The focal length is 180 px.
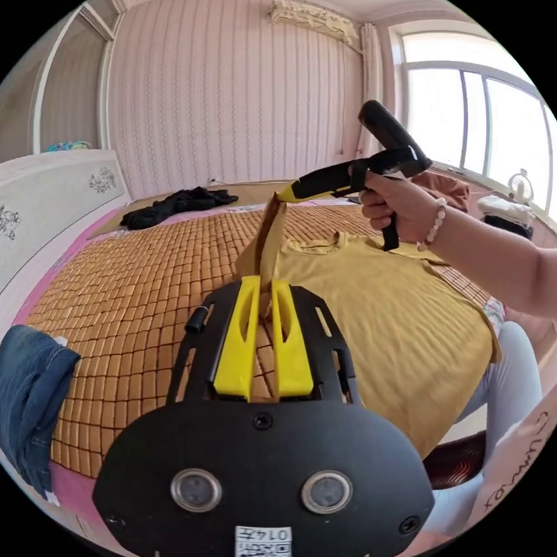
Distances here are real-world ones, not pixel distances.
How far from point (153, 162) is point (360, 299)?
2189 mm

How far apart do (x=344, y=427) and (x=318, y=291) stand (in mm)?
366

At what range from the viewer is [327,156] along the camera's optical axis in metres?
2.059

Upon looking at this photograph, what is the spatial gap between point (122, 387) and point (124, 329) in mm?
134

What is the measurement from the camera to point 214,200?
993 mm

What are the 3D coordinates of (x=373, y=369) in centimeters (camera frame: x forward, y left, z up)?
(25.3, -15.4, -14.5)

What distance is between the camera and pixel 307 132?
5.858 ft

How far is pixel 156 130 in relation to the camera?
3.992 feet

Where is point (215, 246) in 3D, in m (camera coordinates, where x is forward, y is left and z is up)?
(0.579, 0.208, 0.107)

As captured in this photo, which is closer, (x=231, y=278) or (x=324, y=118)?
(x=231, y=278)

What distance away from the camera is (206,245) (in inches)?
23.24

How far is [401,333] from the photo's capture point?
0.998ft

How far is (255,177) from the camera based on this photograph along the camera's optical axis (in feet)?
6.388

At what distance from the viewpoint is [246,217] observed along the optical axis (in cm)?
84.4

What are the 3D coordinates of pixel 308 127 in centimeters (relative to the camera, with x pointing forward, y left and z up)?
(175.2, -39.0, 180.2)

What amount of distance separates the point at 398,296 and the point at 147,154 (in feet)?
7.538

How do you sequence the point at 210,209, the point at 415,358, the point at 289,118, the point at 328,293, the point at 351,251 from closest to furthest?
the point at 415,358 < the point at 328,293 < the point at 351,251 < the point at 210,209 < the point at 289,118

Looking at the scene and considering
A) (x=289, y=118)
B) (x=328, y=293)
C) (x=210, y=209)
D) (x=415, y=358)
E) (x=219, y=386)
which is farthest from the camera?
(x=289, y=118)

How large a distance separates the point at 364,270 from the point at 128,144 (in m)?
2.323

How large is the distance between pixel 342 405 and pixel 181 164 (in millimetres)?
2203

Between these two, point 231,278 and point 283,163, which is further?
point 283,163

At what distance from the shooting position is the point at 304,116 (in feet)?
5.401

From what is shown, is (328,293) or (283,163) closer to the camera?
(328,293)
